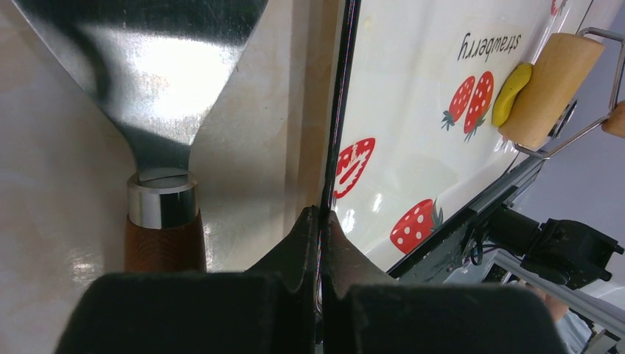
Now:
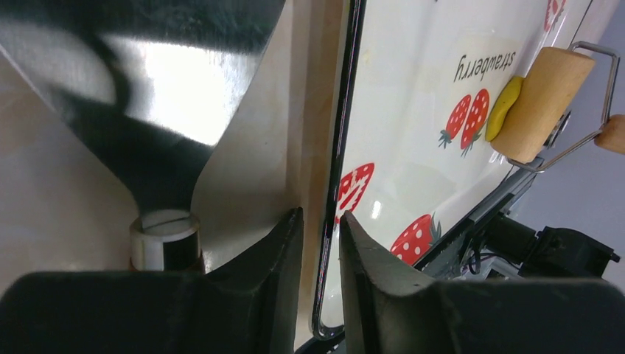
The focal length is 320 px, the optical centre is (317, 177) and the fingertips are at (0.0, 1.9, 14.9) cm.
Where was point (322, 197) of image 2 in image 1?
[323, 169]
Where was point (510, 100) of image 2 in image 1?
[517, 87]
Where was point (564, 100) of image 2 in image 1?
[572, 85]
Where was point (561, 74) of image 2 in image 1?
[569, 60]
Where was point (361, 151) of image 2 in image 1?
[361, 125]
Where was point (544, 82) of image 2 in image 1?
[552, 69]
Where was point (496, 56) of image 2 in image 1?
[501, 37]
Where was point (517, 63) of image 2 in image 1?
[526, 48]
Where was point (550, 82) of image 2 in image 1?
[558, 67]
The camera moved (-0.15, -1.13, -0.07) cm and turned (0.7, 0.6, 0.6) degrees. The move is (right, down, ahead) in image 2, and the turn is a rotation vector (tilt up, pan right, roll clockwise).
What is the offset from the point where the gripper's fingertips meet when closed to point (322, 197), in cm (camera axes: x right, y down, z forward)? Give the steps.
Match in image 1: (323, 169)
Lens distortion: small
With the camera's turn undone = (323, 169) rotated by (-0.7, -0.6, -0.6) degrees = (320, 173)
Parallax in y = 173 - 197 = -24 px
Pixels from centre = 173 - 177 = -4 px
Depth = (focal length * move down - pixels from centre * move ahead) / parallax = (320 * (-1.13) - (-4) * (-0.07)) / (-24) = (-361.6 - 0.28) / (-24) = -361.88 / (-24) = 15.1 cm
Right of the camera = (x - centre x) * depth / focal length = (322 - 317) * 15.1 / 320 = 0.2 cm
Down from the camera = (y - centre y) * depth / focal length = (197 - 177) * 15.1 / 320 = 0.9 cm
From the fingertips = (right, down, depth) - fingertips = (0.2, 0.9, 15.1) - (0.0, 1.9, 14.9) = (0.2, -1.0, 0.2) cm
Between the fingers? maybe
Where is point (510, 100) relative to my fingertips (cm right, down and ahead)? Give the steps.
Match in image 1: (517, 87)
Lens distortion: small, but the point shifts too little to triangulate reliably
Depth by eye ~ 28.4 cm
Right of the camera ~ 17.3 cm
Down from the camera ~ -6.9 cm
From the fingertips = (right, down, depth) - fingertips = (17.3, -6.9, 28.4) - (0.0, 1.9, 14.9) = (17.3, -8.8, 13.5) cm
Between the fingers? no
